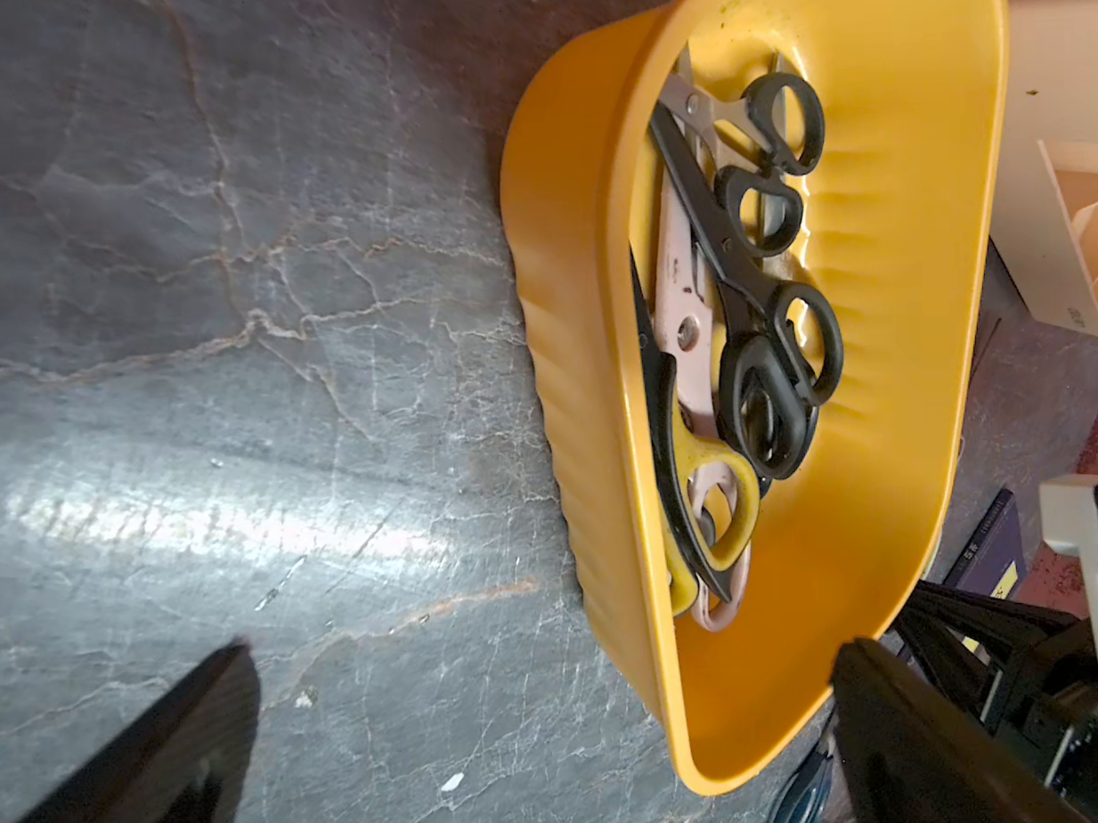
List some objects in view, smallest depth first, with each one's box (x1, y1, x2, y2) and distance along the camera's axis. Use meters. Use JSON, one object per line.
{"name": "yellow-handled scissors", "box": [630, 258, 760, 613], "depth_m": 0.200}
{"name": "black-handled scissors", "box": [660, 69, 825, 176], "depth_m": 0.201}
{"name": "black-handled scissors", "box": [649, 73, 843, 479], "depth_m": 0.238}

